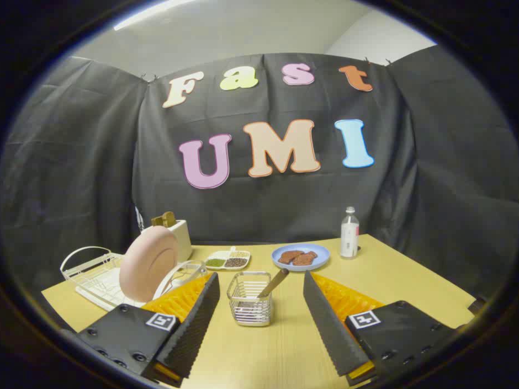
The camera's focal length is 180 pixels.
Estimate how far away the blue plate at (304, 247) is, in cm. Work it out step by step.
Physical size ≈ 20.0 cm
Edges: (271, 257), (329, 257)
Size in the image = 329 - 271 = 58 px
Distance from the camera = focal length × physical size / size in the image = 180 × 20.0 / 58 = 62.1 cm
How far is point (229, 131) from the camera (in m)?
0.89
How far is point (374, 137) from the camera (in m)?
0.77
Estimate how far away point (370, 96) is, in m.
0.75
